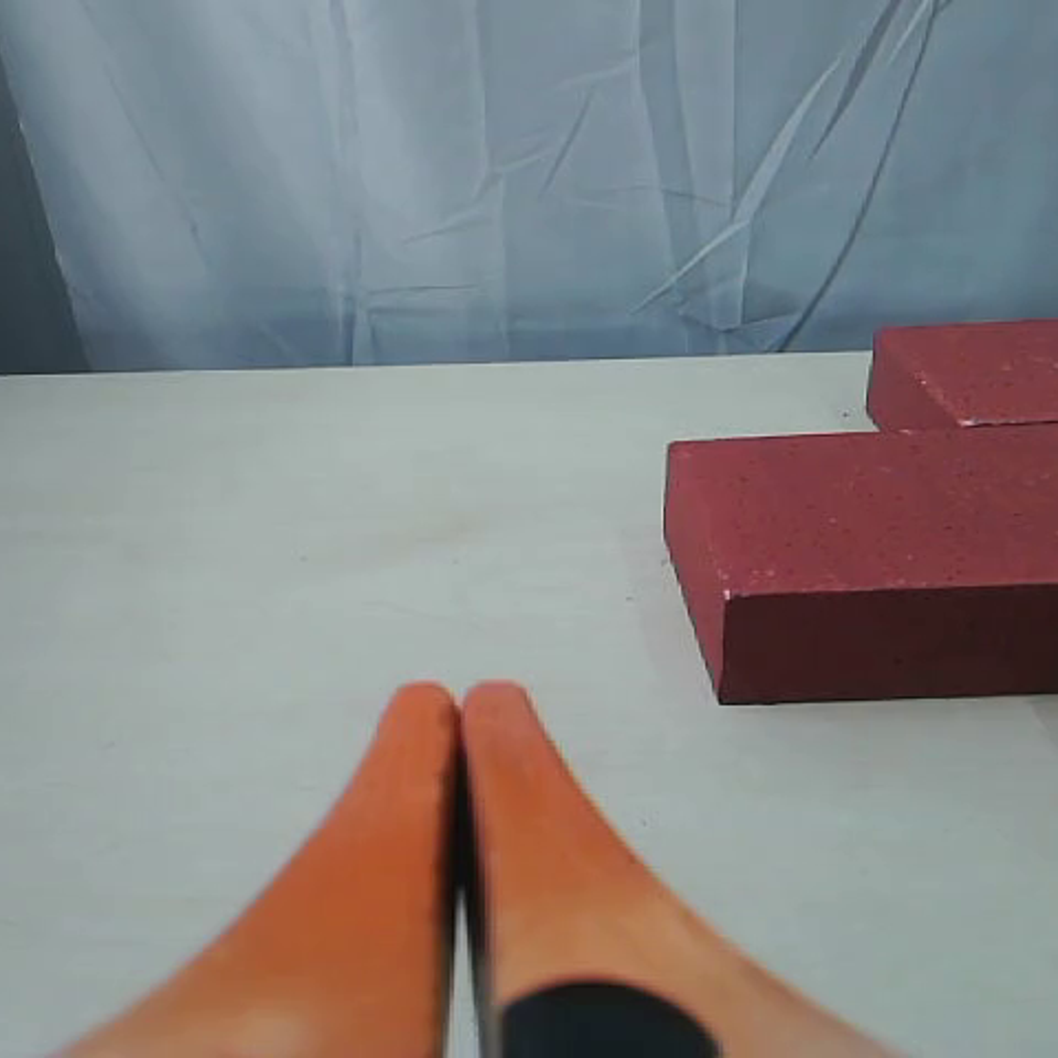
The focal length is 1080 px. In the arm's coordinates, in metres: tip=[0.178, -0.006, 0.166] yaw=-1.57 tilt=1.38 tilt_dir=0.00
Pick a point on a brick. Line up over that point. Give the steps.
Brick: pixel (900, 560)
Spot straight below the gripper: below the picture
Error right in the picture ~ 0.159 m
Error up in the picture ~ 0.231 m
Picture right, in the arm's axes = (cos(yaw), sin(yaw)) = (cos(-1.57), sin(-1.57)) = (0.001, -1.000)
Picture up, in the arm's axes = (-sin(yaw), cos(yaw)) = (1.000, 0.001)
Move = error right * picture right + error up * picture up = 0.159 * (0.001, -1.000) + 0.231 * (1.000, 0.001) = (0.231, -0.159) m
Target = tip + move = (0.178, -0.006) + (0.231, -0.159) = (0.409, -0.165) m
Length of the move = sqrt(0.231**2 + (-0.159)**2) = 0.280 m
Lined up before the move (within 0.02 m)? 0.280 >= 0.02, so no
